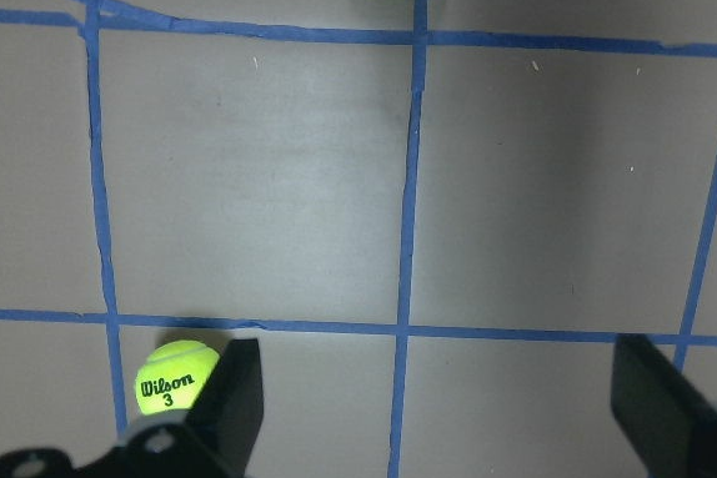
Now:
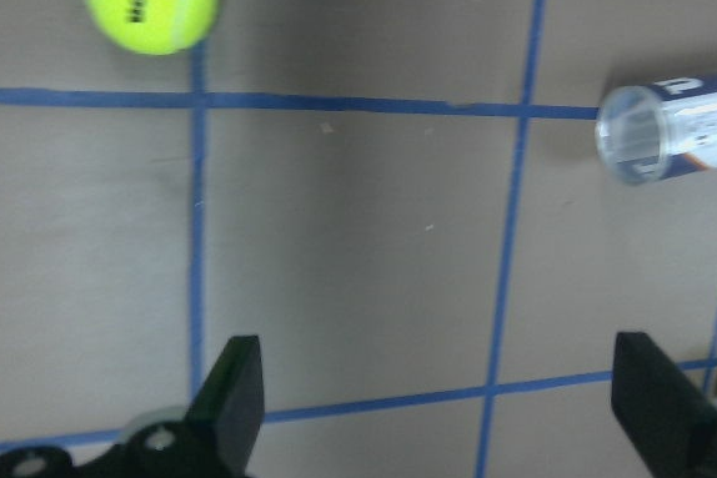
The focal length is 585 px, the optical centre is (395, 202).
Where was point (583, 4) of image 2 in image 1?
out of view
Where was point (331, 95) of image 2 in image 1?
[543, 33]
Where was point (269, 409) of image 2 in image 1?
[463, 326]
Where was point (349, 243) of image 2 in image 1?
[548, 178]
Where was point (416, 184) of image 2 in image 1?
[621, 123]
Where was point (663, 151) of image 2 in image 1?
out of view
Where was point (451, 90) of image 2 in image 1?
[666, 27]
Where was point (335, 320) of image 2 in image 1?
[530, 251]
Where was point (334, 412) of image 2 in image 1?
[521, 338]
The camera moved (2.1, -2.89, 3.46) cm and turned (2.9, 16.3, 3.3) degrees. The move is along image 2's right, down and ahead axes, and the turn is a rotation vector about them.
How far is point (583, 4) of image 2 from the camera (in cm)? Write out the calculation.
In image 1: out of view, so can't triangulate
Estimated depth ≈ 44.5 cm
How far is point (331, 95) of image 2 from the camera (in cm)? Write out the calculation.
In image 1: (543, 33)
Lens distortion: small
Without the rotation = (543, 33) rotated by (-2.9, -16.3, -3.3) degrees = (364, 66)
Shift in x = 364 − 331 = 33 px
Pixels from centre = 364 − 395 = -31 px
Depth = (focal length × move right − pixels from centre × move ahead) ÷ shift = (585 × 2.1 − (-31) × 3.46) ÷ 33 = (1228.5 − (-107.26)) ÷ 33 = 1335.76 ÷ 33 = 40.5 cm
